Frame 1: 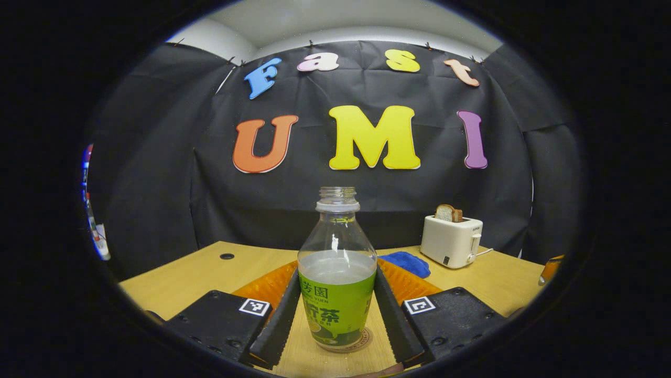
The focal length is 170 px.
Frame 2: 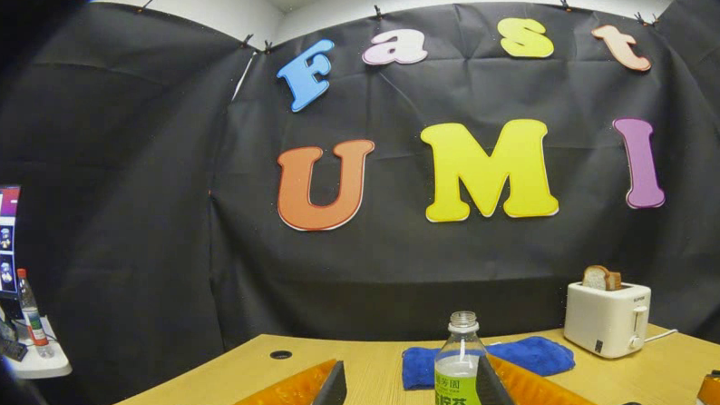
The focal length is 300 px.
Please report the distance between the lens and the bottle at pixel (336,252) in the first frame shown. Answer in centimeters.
10 cm
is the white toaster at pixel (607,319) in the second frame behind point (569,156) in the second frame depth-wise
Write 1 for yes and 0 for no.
0
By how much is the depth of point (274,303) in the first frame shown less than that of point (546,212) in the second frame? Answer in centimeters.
51 cm
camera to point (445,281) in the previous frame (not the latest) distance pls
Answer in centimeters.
29 cm
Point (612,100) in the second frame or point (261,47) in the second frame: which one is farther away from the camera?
Point (261,47) in the second frame
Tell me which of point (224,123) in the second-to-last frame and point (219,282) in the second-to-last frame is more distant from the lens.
Point (224,123) in the second-to-last frame
